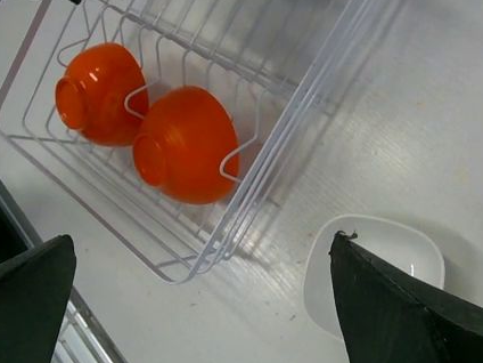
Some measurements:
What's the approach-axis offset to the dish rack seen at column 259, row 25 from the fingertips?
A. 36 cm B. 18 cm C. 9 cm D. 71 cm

A

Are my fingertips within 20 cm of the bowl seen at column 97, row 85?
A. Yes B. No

B

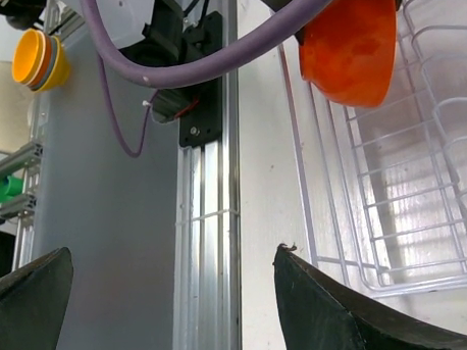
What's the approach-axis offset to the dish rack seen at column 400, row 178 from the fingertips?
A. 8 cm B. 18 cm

B

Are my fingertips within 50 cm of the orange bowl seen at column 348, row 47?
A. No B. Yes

B

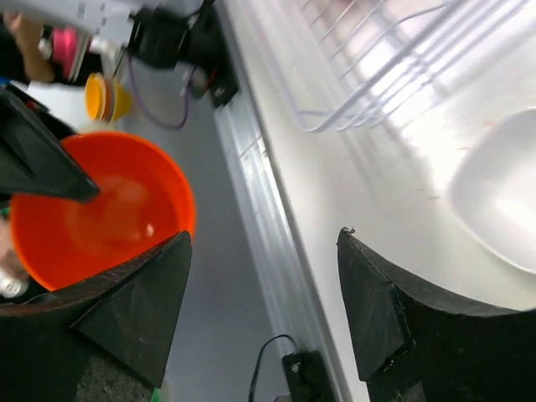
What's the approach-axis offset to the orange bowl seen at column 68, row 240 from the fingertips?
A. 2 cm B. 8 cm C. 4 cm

C

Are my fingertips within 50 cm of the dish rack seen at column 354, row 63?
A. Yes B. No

A

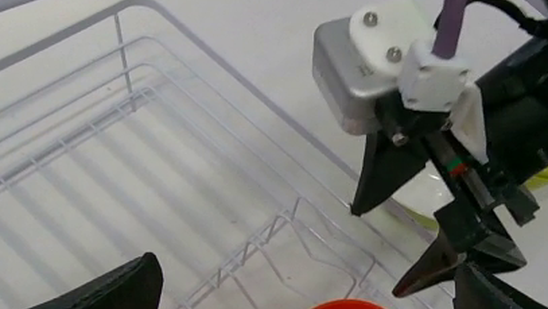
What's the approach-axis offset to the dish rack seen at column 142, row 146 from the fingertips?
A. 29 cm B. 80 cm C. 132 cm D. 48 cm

A

